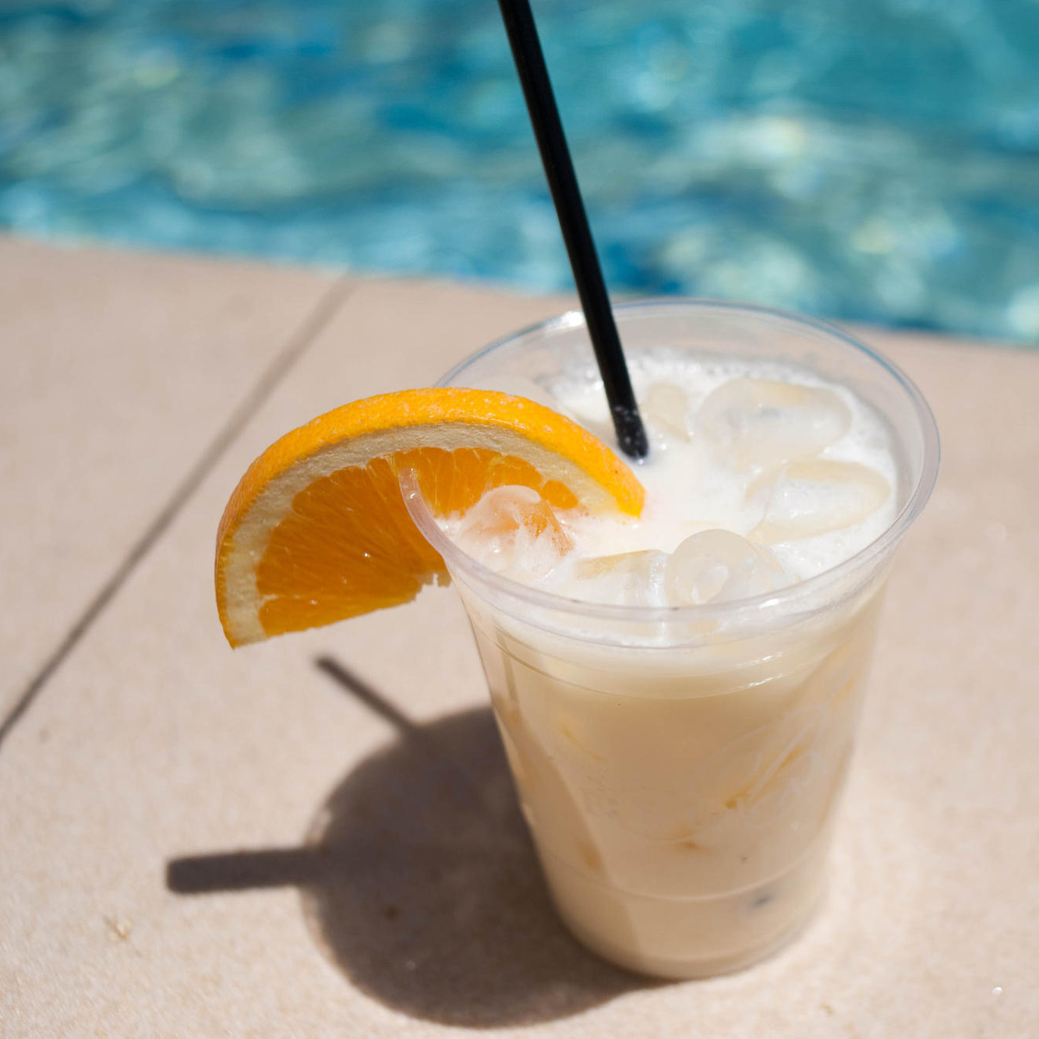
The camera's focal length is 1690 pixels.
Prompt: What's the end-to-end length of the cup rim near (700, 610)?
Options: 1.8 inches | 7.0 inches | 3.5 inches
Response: 3.5 inches

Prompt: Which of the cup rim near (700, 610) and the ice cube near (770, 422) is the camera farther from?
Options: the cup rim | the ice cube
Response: the ice cube

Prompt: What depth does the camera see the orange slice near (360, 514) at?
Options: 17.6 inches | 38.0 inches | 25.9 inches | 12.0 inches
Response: 12.0 inches

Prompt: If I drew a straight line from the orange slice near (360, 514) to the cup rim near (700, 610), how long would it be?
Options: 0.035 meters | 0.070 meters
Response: 0.070 meters

